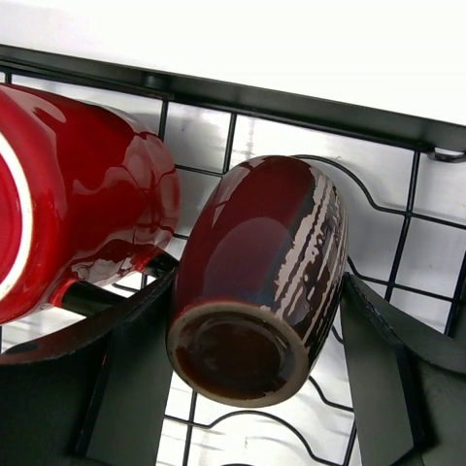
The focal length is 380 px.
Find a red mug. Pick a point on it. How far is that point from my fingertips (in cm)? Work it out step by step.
Where the fingertips would meet: pixel (263, 280), depth ≈ 14.9 cm
Red mug: pixel (261, 269), depth ≈ 10.8 cm
Forward = object depth - fingertip depth = 10.8 - 14.9 = -4.1 cm
Right of the fingertips ≈ 0.1 cm
Down from the fingertips ≈ -0.8 cm
Distance = sqrt(forward^2 + right^2 + down^2) = sqrt((-4.1)^2 + 0.1^2 + (-0.8)^2) = 4.2 cm
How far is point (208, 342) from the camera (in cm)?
11.0
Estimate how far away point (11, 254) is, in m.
0.113
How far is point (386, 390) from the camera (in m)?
0.084
